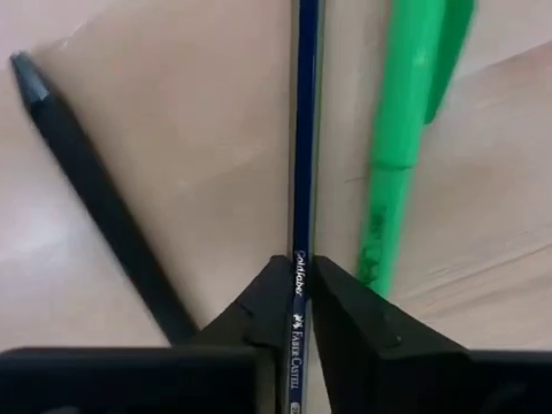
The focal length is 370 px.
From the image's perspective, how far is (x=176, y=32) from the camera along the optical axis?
0.087m

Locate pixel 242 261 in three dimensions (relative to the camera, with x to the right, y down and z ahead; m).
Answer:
(-0.010, 0.016, 0.108)

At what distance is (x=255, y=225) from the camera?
104 mm

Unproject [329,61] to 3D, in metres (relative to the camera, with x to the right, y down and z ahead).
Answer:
(0.013, -0.035, 0.089)

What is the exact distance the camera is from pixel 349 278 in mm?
88

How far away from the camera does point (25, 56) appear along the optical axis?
8.8 centimetres

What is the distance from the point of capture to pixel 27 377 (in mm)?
34

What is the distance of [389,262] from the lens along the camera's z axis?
98 mm

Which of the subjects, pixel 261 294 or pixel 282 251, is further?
pixel 282 251

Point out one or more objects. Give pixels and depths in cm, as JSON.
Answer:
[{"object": "black stick", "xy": [105, 201], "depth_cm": 9.6}, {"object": "bright green pen", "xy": [406, 137], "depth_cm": 8.6}, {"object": "dark blue pencil", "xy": [304, 137], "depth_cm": 9.3}]

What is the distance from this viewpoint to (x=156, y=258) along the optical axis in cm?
10.7

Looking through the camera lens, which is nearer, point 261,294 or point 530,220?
point 261,294

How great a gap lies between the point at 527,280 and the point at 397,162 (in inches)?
2.43

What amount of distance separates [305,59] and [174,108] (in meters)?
0.034

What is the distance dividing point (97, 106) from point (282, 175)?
0.050 metres

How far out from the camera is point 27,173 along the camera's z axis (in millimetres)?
99
